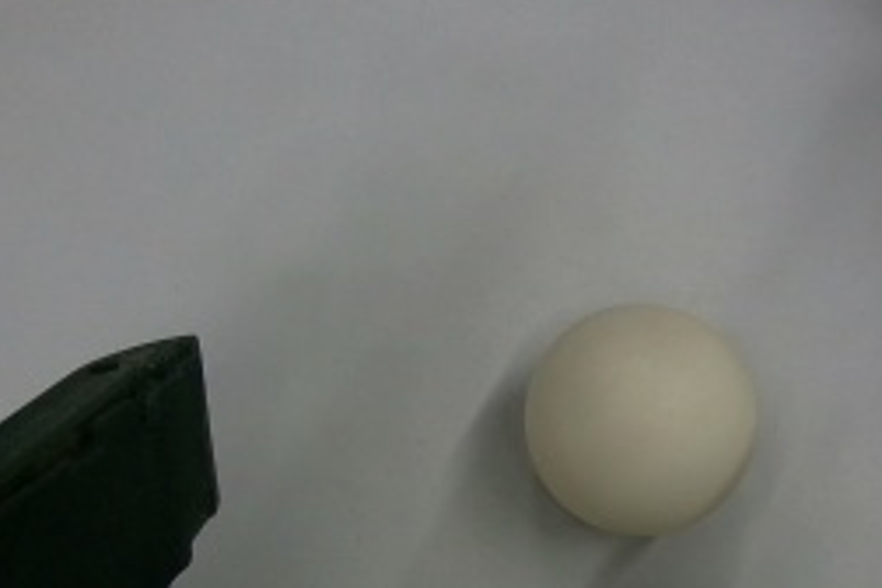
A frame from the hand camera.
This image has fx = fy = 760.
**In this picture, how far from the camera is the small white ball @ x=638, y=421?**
About 119 mm

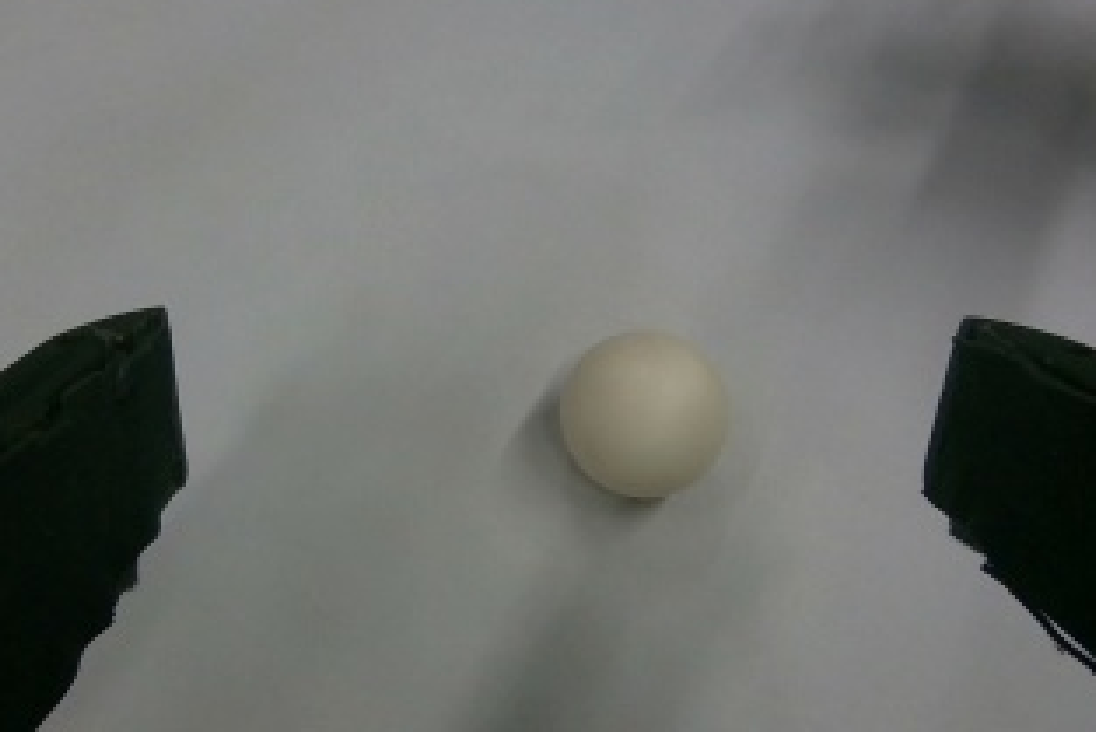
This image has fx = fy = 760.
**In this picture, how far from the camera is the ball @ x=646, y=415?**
About 171 mm

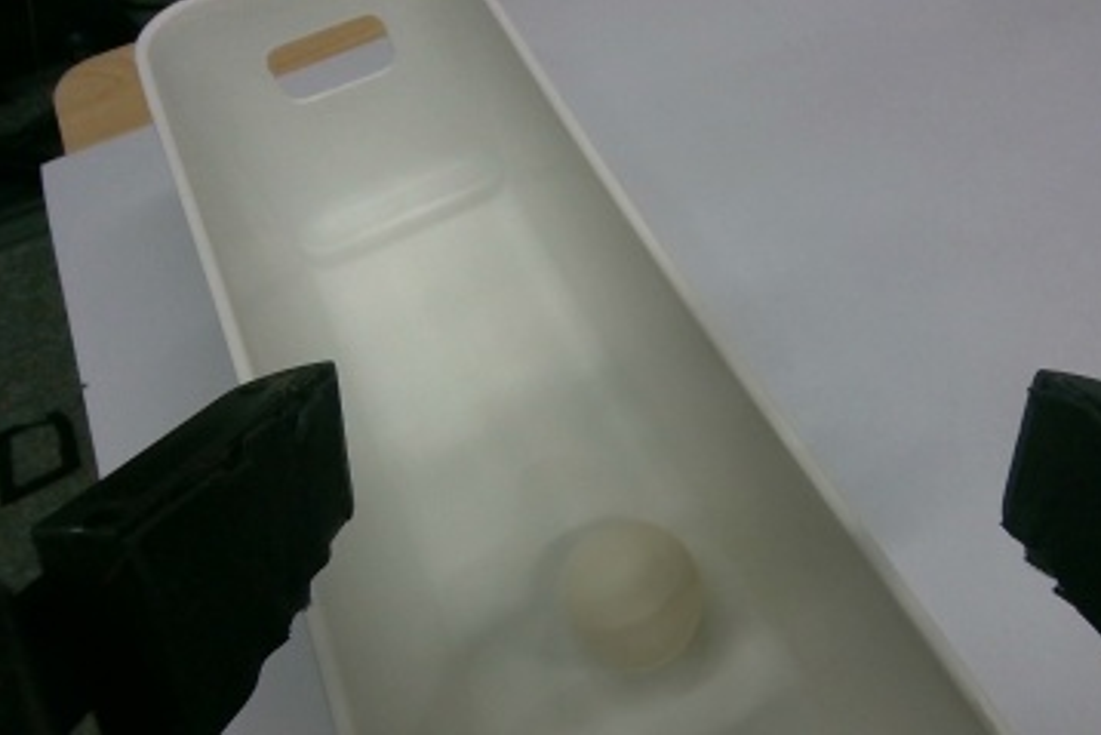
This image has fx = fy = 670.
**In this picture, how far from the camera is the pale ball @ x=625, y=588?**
About 206 mm

